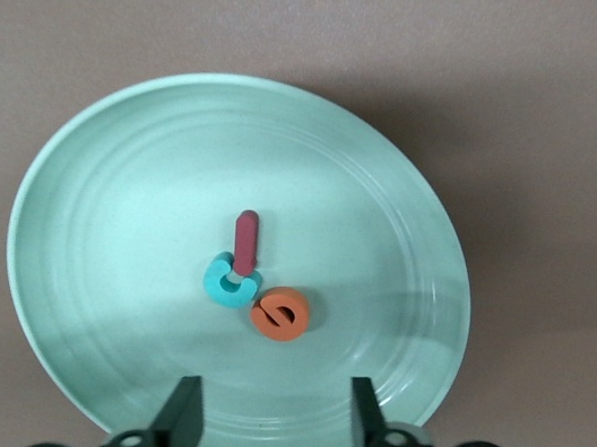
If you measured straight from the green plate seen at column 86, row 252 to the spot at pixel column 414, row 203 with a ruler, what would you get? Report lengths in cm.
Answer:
14.3 cm
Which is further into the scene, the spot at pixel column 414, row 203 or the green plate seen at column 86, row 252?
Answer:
the green plate seen at column 86, row 252
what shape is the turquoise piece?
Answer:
it's curved like a letter c or a u.
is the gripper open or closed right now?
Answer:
open
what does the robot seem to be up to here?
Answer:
it looks like it's reaching to pick up or place small colourful pieces on a plate.
